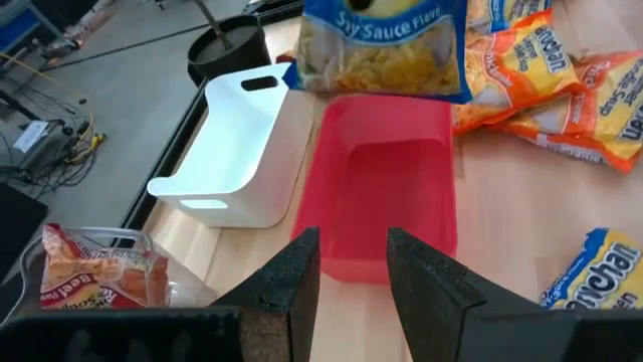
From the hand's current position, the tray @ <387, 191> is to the right.
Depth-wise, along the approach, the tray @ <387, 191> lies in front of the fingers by 0.218m.
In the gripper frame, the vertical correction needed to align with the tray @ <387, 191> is 0.066m down.
